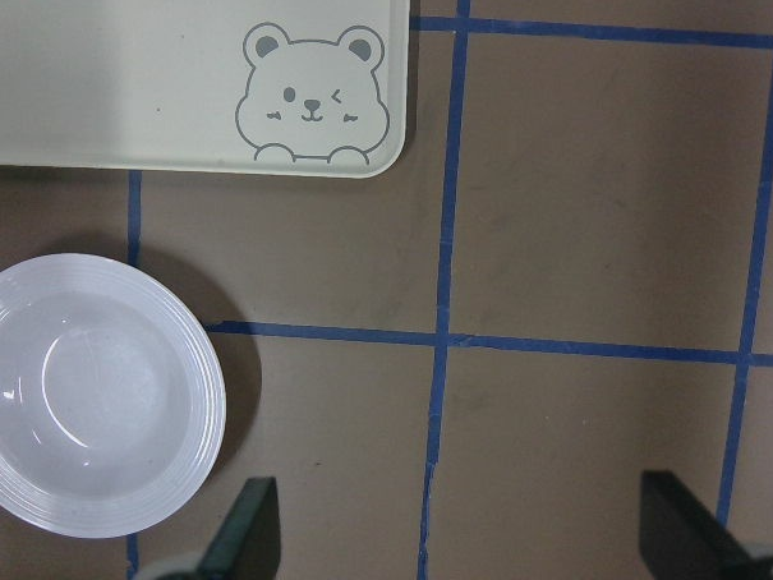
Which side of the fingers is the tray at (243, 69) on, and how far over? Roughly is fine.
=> 14 cm to the left
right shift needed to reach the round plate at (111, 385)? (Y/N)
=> N
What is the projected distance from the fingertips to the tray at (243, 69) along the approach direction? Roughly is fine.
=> ~30 cm
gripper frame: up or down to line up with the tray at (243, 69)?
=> up
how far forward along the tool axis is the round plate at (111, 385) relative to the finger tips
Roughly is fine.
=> ~30 cm
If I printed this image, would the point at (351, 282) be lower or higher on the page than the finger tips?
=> higher
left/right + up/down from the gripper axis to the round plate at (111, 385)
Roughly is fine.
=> 25 cm to the left / 7 cm down
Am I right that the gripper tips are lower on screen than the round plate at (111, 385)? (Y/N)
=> Y
